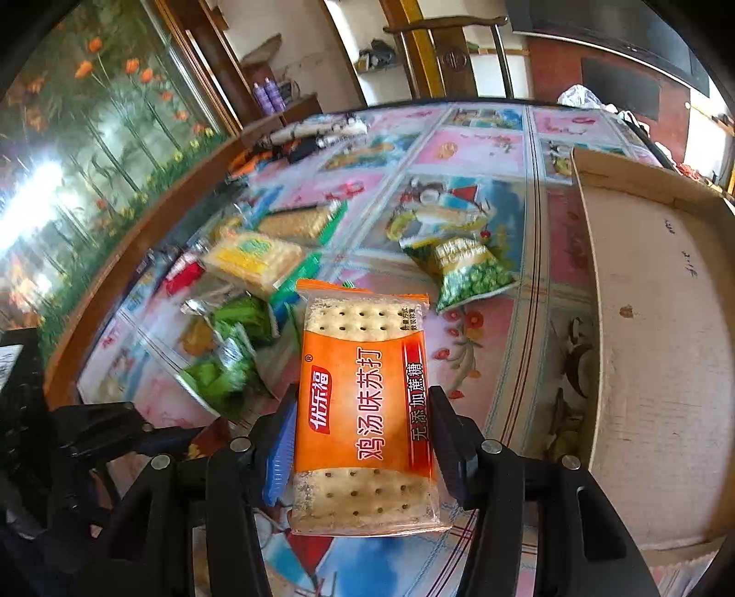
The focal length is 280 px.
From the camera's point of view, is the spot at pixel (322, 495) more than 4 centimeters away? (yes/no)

Yes

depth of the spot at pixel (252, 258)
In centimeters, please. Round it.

It's 20 centimeters away.

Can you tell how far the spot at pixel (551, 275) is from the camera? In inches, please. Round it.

Somewhere near 6 inches.

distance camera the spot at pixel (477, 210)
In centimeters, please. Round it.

Approximately 21 centimeters.

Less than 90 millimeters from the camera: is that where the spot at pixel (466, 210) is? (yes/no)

No

